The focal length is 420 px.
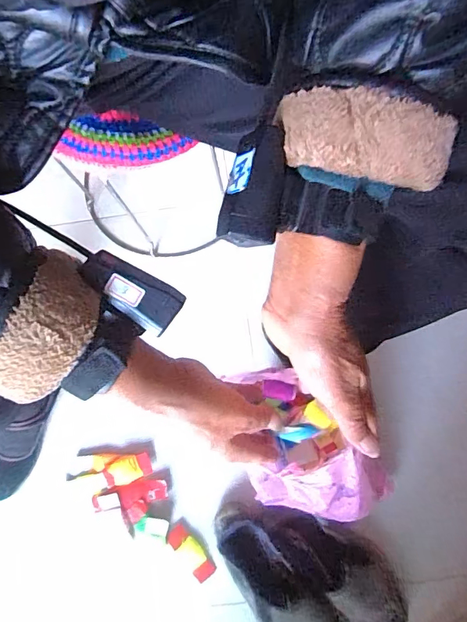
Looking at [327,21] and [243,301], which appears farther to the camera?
[243,301]

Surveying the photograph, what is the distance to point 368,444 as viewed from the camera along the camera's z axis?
28.6cm

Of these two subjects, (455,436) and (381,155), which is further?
(455,436)

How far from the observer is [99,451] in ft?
2.086

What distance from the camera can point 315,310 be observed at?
260 millimetres

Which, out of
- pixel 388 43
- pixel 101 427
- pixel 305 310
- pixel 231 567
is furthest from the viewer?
pixel 101 427

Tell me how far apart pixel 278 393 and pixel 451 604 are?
13.54 inches

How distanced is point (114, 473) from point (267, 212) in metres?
0.506

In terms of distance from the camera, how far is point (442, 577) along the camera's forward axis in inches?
21.51

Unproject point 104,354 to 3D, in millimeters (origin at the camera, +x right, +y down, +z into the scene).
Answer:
(-80, 27, 263)

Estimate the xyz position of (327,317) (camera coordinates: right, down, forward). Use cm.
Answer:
(5.8, 0.4, 26.1)

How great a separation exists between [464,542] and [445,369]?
0.225m

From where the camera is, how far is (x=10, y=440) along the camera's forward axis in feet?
1.914

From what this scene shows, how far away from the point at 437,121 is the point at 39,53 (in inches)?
9.14

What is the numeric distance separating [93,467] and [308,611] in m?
0.346

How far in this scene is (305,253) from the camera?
261 mm

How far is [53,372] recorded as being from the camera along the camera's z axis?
0.248 meters

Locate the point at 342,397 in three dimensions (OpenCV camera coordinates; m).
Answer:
(0.069, 0.055, 0.270)

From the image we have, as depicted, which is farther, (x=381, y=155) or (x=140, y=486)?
(x=140, y=486)

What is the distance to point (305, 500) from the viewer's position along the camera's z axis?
402mm

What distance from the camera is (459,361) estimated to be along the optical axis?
23.89 inches

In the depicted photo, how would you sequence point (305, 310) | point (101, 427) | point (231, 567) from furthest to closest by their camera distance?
point (101, 427) > point (231, 567) > point (305, 310)
